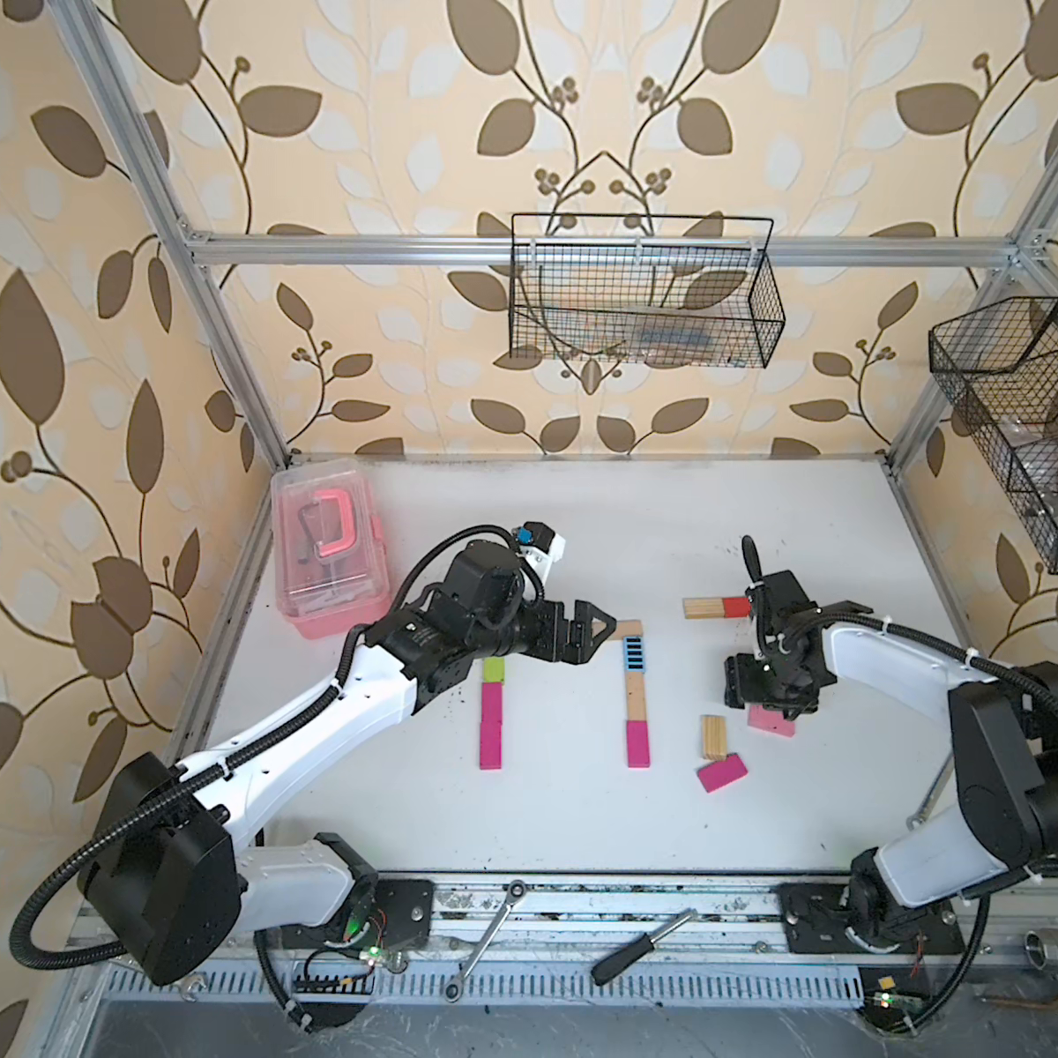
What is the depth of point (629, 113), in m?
0.812
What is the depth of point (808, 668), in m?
0.694
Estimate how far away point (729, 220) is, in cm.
91.8
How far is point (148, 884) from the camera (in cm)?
43.6
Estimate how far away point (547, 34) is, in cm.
75.4
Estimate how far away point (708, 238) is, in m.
0.925
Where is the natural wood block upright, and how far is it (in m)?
(635, 681), 0.935 m
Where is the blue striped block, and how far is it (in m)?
(636, 652), 0.956 m
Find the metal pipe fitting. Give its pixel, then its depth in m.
(1057, 951), 0.694 m
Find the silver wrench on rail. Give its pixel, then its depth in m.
(452, 989), 0.702 m
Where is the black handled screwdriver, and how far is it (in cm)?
(624, 956), 72.2 cm
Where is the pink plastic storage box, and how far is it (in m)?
(331, 568), 0.969 m
